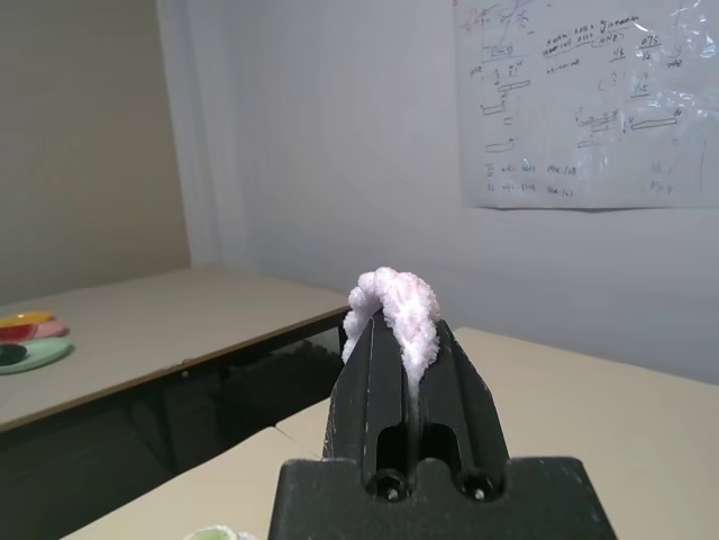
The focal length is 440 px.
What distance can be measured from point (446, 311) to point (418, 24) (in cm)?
92.9

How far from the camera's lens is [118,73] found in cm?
196.4

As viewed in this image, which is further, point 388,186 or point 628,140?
point 388,186

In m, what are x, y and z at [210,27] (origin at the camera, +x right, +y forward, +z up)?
(-0.700, 2.152, 1.193)

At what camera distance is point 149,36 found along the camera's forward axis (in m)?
2.032

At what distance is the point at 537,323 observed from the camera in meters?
1.291

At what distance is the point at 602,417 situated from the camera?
699 millimetres

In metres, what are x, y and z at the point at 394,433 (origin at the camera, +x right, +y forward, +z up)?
(0.008, 0.081, -0.030)

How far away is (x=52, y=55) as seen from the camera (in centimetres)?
179.6

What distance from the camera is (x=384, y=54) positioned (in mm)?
1491

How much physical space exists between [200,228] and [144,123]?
557 millimetres

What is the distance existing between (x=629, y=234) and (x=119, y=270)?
2028 mm

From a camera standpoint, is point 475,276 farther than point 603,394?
Yes

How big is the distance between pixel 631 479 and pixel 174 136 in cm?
221.3

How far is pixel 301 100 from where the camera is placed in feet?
5.960

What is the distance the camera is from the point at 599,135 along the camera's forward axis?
1084 millimetres

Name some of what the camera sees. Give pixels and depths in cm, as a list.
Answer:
- whiteboard [584, 101]: 109.4 cm
